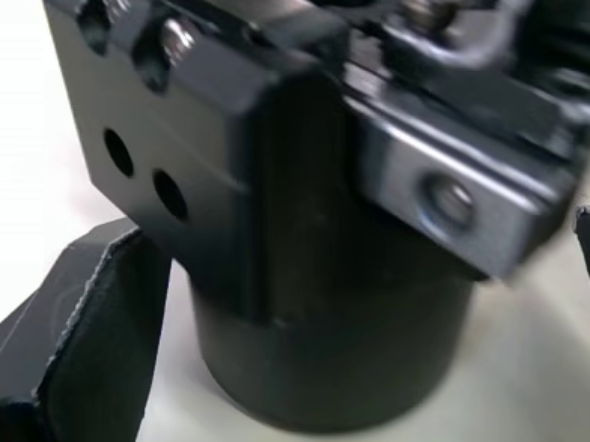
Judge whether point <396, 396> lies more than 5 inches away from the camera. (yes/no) No
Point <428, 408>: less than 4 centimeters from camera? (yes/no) No
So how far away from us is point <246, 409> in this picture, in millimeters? 98 millimeters
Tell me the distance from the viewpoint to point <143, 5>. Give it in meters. 0.063 meters
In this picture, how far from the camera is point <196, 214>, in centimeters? 6.5 centimeters
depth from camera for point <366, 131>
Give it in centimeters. 6.0 centimeters
